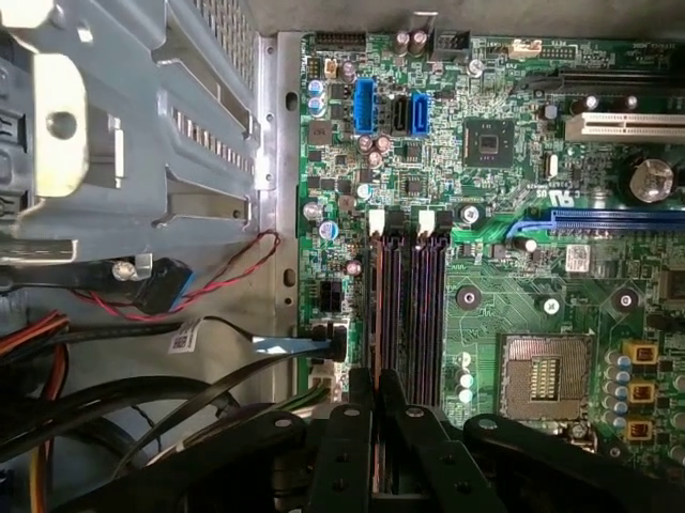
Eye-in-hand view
Operator: I'm wondering whether the processor socket at (541, 375) is less wide than 7 centimetres. Yes or no?
Robot: Yes.
Operator: Quick one: depth of the processor socket at (541, 375)? Reply in plain English.
Robot: Depth: 20.1 centimetres.
